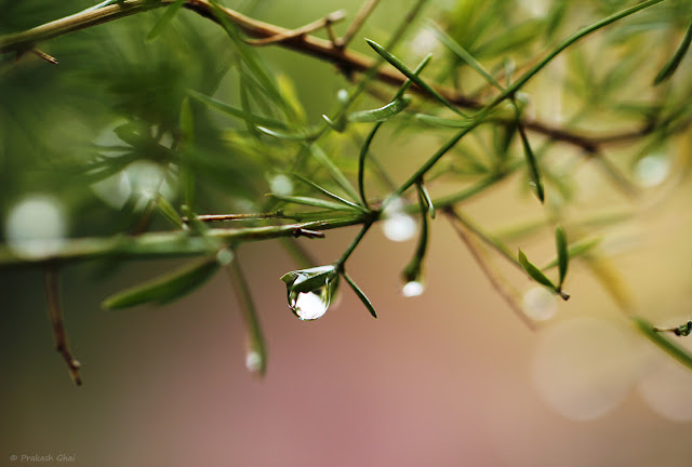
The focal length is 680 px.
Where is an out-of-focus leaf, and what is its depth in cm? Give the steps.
Position in the image: (164, 287)
Edges: (104, 307), (217, 267)
Apparent span = √((217 − 104)² + (307 − 267)²) = 120 px
Actual span ≈ 1.0 cm
Depth = focal length × actual span / apparent span = 680 × 1.0 / 120 = 5.7 cm
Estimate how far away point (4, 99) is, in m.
0.069
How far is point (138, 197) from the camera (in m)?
0.068
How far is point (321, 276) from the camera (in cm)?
4.8
